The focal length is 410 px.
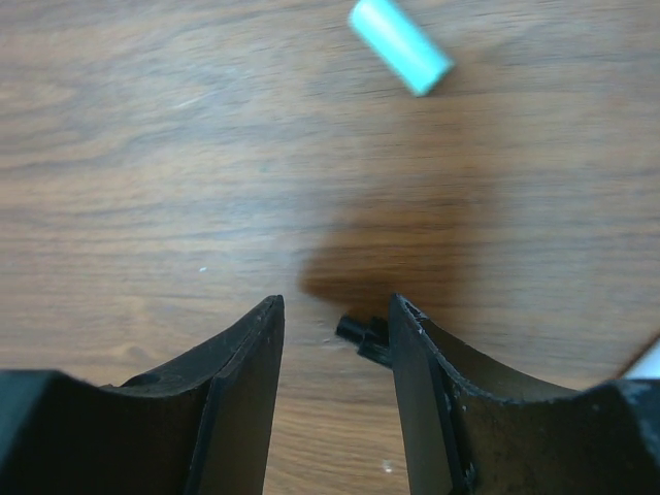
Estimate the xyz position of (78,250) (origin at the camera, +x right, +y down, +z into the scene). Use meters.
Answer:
(-0.119, -0.002, 0.184)

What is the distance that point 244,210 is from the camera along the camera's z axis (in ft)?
0.516

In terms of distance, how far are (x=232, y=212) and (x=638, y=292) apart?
14.7cm

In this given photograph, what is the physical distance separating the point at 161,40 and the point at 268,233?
0.078 meters

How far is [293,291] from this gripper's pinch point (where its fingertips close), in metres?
0.023

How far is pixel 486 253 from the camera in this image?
0.141m

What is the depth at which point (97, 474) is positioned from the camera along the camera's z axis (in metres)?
0.043

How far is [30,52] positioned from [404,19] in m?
0.144

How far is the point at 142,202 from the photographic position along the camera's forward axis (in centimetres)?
16.7

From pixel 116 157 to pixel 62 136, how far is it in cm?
2.6

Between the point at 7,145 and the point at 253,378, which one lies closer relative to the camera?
the point at 253,378

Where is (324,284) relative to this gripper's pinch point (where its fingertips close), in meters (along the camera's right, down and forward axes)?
(-0.004, -0.006, 0.011)

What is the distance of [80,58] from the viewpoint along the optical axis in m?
0.151

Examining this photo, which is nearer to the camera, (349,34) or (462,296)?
(349,34)

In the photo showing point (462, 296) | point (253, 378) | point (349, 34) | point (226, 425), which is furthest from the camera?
point (462, 296)

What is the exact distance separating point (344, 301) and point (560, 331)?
0.261ft

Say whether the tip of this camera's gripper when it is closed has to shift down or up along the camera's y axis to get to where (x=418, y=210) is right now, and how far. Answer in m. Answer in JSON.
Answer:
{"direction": "up", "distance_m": 0.033}

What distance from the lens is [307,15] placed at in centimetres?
12.9

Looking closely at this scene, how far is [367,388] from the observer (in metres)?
0.173

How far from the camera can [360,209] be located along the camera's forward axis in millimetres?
146

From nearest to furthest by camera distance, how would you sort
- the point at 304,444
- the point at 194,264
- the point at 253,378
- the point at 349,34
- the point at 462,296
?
the point at 253,378, the point at 349,34, the point at 462,296, the point at 194,264, the point at 304,444

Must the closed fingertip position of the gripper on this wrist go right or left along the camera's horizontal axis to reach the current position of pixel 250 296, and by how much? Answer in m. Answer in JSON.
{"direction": "left", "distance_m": 0.036}

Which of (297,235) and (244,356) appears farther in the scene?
(297,235)

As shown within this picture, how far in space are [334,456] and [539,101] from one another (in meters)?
0.170

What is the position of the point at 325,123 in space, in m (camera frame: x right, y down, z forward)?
(-0.004, -0.045, 0.139)

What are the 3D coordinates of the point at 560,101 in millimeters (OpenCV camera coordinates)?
(67, -46, 120)

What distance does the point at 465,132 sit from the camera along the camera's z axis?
0.130 m
